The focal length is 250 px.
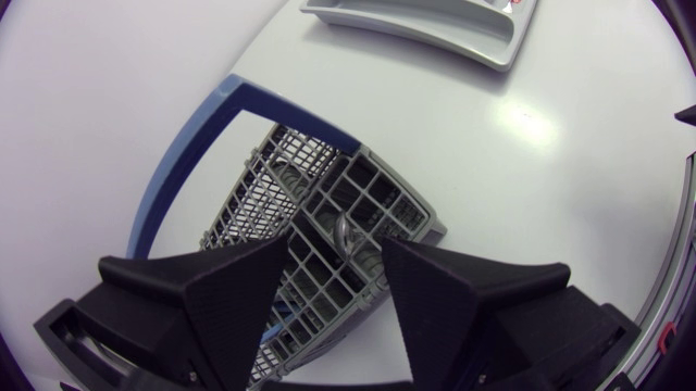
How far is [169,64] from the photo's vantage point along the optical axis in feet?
1.453

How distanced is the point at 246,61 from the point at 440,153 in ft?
1.645

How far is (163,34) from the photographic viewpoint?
38.8 centimetres

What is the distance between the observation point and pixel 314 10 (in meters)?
0.341

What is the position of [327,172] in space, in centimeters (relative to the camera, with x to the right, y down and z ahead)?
(-0.6, -0.3, 15.5)

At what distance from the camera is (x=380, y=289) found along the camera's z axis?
0.126 meters

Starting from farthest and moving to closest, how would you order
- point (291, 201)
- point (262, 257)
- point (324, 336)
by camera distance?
point (291, 201) > point (324, 336) > point (262, 257)

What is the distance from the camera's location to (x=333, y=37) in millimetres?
380

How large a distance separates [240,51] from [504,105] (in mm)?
606

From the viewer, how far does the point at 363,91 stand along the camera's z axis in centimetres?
31.5

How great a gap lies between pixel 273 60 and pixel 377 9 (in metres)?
0.234

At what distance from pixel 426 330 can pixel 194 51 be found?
0.658 meters

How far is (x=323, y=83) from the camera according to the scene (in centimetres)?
35.8

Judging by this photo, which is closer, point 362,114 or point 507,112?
point 507,112

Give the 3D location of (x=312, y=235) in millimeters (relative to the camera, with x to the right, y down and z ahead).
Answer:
(-16, 38, 157)

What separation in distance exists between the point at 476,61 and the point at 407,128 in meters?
0.127

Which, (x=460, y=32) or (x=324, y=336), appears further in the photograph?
(x=460, y=32)

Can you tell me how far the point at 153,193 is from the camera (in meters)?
0.084

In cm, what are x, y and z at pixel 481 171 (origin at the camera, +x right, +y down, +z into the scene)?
(14.2, -0.6, 21.5)

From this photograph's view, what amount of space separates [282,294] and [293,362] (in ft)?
0.172

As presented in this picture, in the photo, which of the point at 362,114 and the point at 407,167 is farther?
the point at 362,114

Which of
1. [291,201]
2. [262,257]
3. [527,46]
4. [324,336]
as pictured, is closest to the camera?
[262,257]

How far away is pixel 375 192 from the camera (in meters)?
0.141
